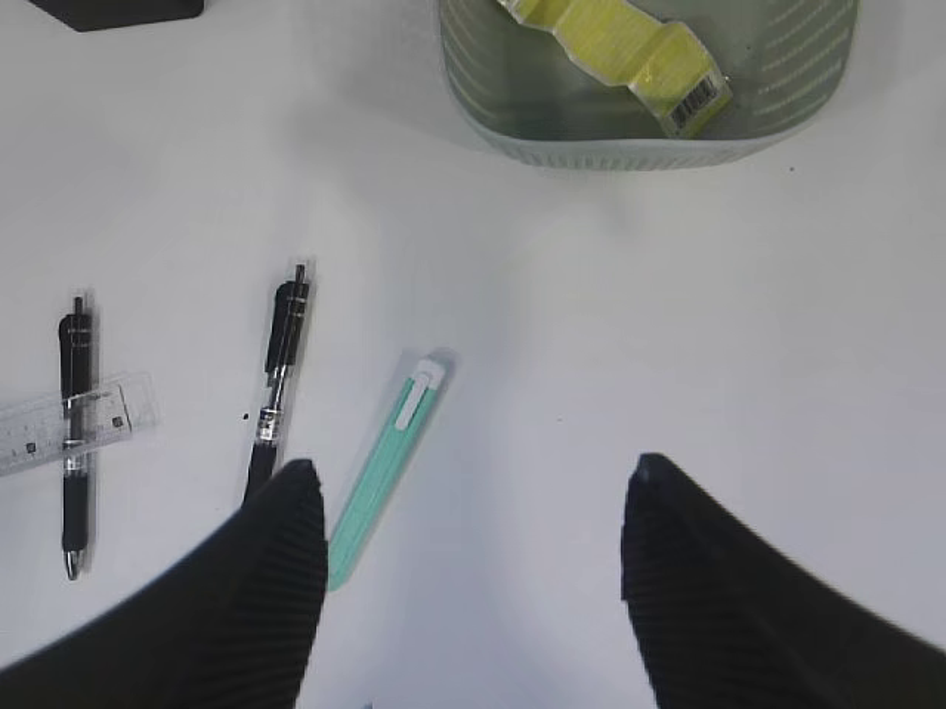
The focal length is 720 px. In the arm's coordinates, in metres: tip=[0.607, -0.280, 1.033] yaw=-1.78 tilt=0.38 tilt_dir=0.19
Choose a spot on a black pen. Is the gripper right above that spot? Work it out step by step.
Black pen: pixel (293, 291)
Going straight down, the gripper lands at: (533, 340)
Gap right in the image ≈ -0.120 m
Gap up in the image ≈ 0.025 m
Image right, in the arm's axes = (cos(yaw), sin(yaw)) = (cos(-1.78), sin(-1.78)) = (-0.208, -0.978)
Image up, in the arm's axes = (-sin(yaw), cos(yaw)) = (0.978, -0.208)
Move = gap right * image right + gap up * image up = -0.120 * (-0.208, -0.978) + 0.025 * (0.978, -0.208) = (0.049, 0.112) m
Target = tip + move = (0.607, -0.280) + (0.049, 0.112) = (0.656, -0.168) m
Length of the move = sqrt(0.049^2 + 0.112^2) = 0.122 m
Lined up (within 0.02 m)? 0.122 >= 0.02, so no
